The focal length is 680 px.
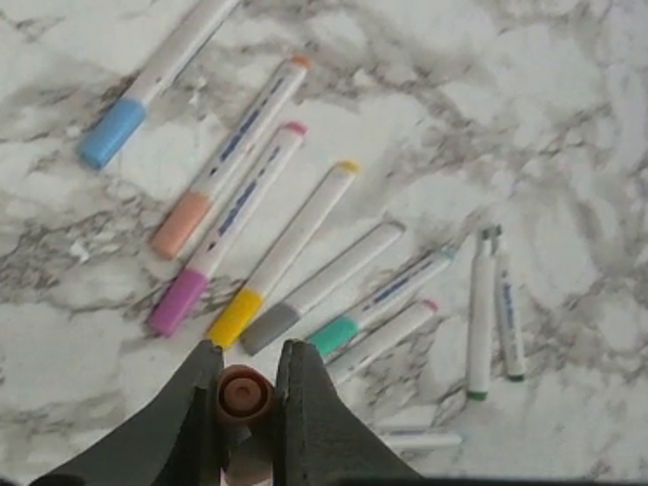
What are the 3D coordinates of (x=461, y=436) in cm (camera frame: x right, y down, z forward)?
(8.8, 12.5, 43.9)

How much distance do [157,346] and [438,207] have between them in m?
0.209

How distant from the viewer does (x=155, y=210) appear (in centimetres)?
29.0

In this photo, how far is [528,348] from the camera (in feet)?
1.657

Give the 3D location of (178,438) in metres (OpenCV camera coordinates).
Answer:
(-0.019, 0.026, 0.088)

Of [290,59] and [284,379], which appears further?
[290,59]

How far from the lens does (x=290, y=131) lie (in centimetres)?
33.1

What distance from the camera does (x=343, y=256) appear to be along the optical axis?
364 mm

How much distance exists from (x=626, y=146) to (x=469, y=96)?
0.238 metres

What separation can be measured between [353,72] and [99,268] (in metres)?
0.180

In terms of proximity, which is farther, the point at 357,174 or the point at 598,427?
the point at 598,427

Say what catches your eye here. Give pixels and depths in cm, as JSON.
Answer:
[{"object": "small brown pen cap", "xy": [242, 396], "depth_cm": 12.1}]

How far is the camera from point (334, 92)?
36.3 centimetres

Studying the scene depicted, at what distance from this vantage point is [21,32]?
251mm

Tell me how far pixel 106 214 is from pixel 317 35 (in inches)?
5.94

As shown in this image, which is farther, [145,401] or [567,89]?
[567,89]

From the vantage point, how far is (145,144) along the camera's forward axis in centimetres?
28.6

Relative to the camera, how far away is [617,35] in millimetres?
600
